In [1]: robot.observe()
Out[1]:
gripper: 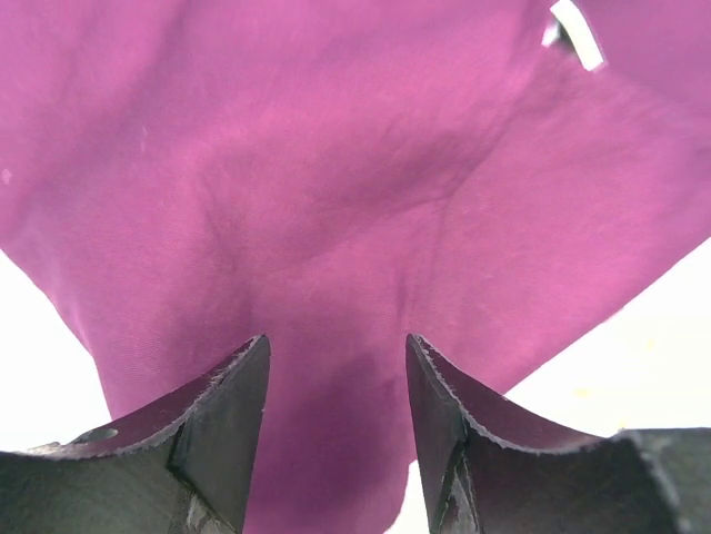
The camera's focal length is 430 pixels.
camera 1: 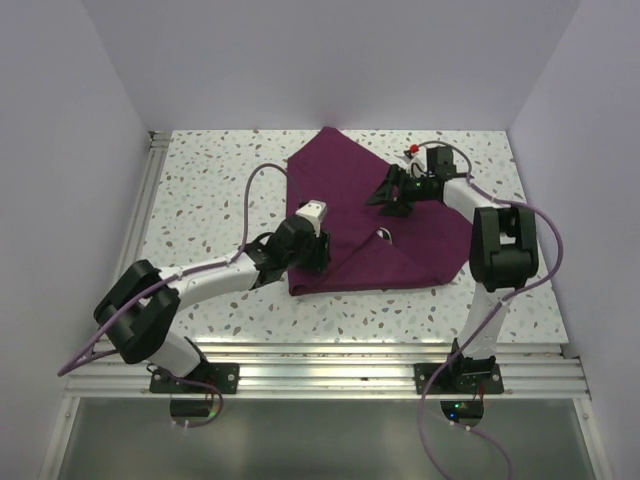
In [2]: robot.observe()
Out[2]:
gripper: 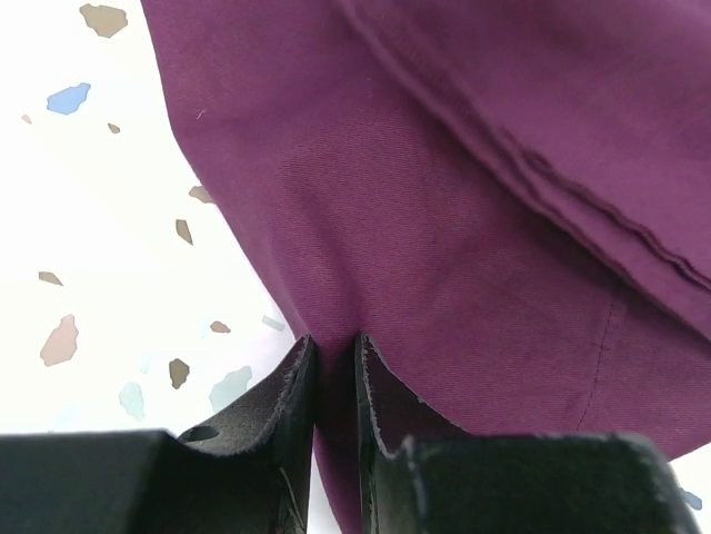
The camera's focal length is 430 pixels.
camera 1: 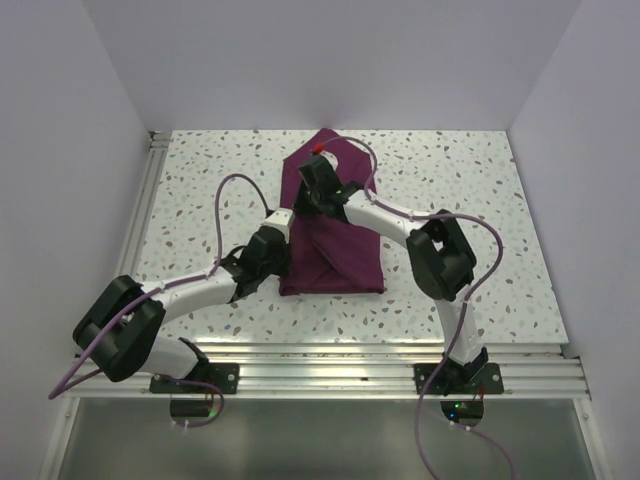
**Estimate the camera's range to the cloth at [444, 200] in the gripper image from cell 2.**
17.4 cm

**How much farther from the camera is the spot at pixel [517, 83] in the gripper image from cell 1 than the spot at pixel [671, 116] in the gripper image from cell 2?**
3.2 cm

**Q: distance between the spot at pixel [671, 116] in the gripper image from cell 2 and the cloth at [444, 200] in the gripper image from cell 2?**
9.2 cm

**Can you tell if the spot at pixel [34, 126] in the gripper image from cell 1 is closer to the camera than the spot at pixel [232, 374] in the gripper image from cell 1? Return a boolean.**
false

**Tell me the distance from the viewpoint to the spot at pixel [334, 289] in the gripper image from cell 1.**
21.3 cm

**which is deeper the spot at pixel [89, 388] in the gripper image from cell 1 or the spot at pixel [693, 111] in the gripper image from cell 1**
the spot at pixel [693, 111] in the gripper image from cell 1

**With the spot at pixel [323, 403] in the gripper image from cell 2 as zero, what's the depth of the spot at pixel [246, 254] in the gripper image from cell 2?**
3.7 cm

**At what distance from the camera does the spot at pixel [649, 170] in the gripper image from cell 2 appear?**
16.7 cm

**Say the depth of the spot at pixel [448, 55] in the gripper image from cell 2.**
16.8 cm

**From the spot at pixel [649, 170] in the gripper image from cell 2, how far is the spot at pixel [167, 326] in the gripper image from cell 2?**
20.6 cm

